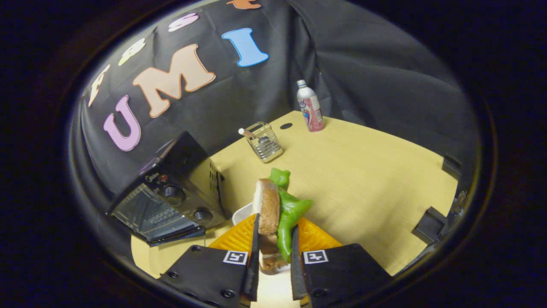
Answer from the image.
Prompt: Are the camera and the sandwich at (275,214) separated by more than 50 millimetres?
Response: yes

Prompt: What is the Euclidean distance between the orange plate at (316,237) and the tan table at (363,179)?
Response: approximately 201 millimetres

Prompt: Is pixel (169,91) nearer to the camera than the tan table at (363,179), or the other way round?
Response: the tan table at (363,179)

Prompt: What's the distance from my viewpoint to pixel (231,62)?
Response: approximately 486 millimetres

